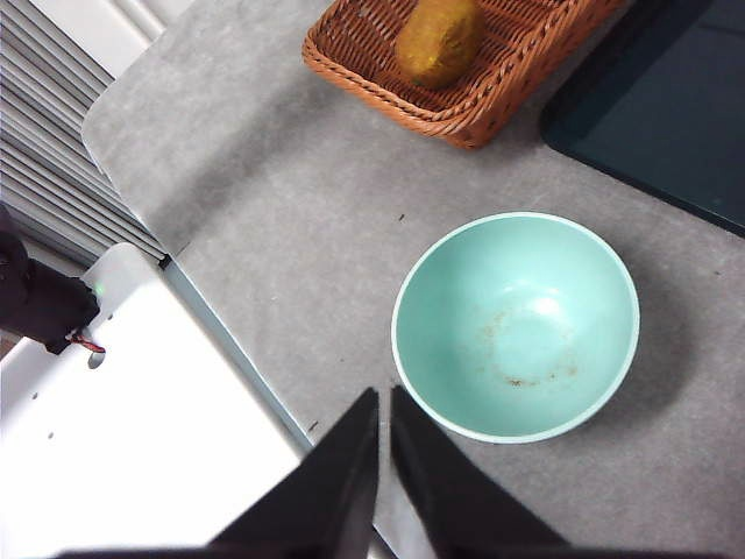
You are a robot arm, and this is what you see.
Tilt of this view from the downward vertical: 36 deg
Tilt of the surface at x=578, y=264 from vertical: 21 deg
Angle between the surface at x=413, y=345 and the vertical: 16 deg
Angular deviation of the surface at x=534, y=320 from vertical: 86 deg
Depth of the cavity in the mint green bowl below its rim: 53 mm
